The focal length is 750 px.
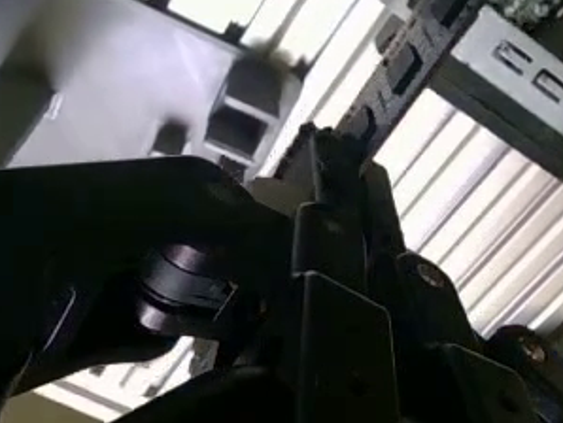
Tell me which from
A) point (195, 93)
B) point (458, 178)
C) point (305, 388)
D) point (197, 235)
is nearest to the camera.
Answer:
point (305, 388)

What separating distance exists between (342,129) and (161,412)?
100mm

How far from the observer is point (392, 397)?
0.270 feet

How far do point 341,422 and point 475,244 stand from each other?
382 mm

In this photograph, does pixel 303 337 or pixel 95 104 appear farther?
pixel 95 104

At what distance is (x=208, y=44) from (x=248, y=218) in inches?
11.20

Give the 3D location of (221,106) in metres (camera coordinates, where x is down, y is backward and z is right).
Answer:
(-0.053, -0.381, -0.030)

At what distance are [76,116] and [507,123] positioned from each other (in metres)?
0.239

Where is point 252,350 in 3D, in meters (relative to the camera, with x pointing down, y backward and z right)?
(0.018, -0.099, -0.004)

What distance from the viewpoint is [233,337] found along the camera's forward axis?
109 millimetres

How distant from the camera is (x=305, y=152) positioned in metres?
0.153

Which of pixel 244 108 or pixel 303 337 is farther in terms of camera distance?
pixel 244 108

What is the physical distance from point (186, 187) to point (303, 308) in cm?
2.7

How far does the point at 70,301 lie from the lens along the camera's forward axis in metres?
0.090

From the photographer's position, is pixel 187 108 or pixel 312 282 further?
pixel 187 108

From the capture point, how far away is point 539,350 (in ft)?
0.372

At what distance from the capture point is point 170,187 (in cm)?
10.5

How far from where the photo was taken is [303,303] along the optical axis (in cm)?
9.3

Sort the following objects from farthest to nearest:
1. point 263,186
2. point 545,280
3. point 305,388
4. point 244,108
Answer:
point 545,280
point 244,108
point 263,186
point 305,388

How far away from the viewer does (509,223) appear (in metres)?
0.433

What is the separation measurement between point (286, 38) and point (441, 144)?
103 millimetres

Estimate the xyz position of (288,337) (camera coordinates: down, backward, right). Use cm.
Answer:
(1.5, -9.0, 0.1)

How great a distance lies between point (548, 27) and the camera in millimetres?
360
